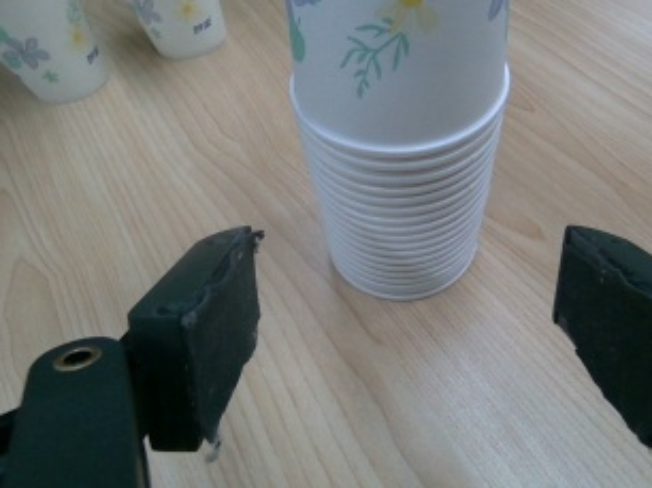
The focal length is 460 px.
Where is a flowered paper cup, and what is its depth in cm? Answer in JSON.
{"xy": [397, 37], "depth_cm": 10.9}
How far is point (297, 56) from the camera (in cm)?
12.8
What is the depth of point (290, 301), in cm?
21.4
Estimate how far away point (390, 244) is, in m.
0.173
